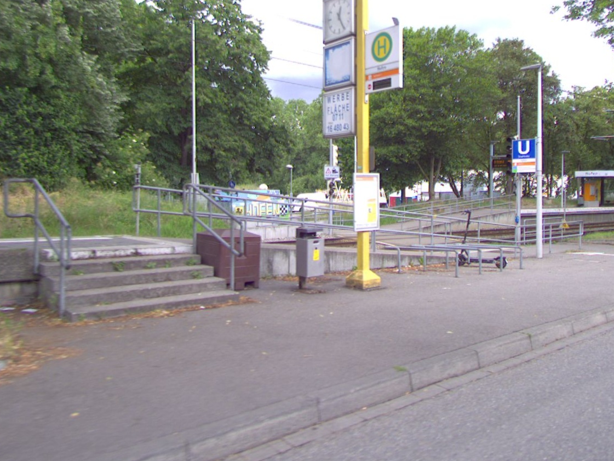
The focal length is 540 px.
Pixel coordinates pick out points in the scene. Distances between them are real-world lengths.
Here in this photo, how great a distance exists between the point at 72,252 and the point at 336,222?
509 centimetres

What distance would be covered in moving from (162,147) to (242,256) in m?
19.5

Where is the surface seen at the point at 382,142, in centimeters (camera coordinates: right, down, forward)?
(465, -522, 3317)

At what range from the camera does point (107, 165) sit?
75.0ft

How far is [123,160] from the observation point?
2170 centimetres

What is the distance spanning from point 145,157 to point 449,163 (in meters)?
19.4

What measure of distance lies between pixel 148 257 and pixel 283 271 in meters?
2.77

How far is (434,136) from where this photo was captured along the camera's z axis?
105ft

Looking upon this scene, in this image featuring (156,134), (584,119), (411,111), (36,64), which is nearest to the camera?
(36,64)

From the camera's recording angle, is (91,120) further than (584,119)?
No

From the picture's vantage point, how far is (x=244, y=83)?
2852cm

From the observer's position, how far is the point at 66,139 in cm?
1915

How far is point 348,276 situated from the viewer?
8.84m

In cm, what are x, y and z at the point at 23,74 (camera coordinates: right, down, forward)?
(-943, -498, 1774)

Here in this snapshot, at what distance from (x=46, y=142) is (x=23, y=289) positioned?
43.9ft

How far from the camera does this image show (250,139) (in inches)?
1114

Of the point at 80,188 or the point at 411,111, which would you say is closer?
the point at 80,188

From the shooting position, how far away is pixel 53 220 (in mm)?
16859

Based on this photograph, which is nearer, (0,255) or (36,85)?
(0,255)

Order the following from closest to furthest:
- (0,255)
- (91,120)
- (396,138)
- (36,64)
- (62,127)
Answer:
(0,255)
(36,64)
(62,127)
(91,120)
(396,138)

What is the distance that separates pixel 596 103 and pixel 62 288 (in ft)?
167

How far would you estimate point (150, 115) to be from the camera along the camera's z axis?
24.2 m

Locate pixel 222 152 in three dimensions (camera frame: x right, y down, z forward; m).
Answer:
(-3.97, -3.54, 25.24)
